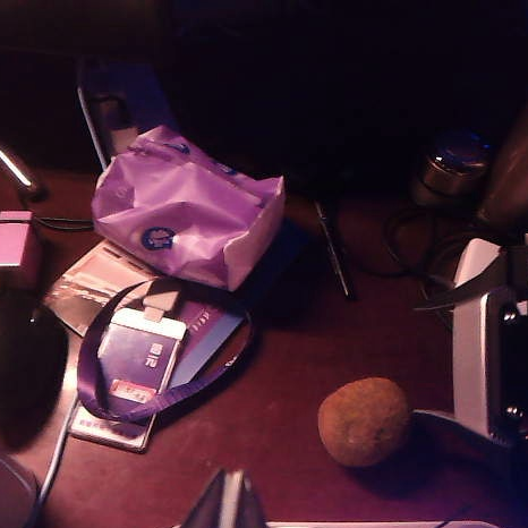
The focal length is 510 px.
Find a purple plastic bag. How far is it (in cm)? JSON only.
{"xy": [187, 210], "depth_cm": 40.3}
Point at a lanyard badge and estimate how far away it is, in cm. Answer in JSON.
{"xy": [142, 363], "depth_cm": 41.5}
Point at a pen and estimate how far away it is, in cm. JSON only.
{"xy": [333, 248], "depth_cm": 49.7}
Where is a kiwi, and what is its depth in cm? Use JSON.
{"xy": [363, 420], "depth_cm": 36.4}
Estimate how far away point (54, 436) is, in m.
0.387
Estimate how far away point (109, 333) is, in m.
0.421
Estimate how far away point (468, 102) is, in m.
0.641
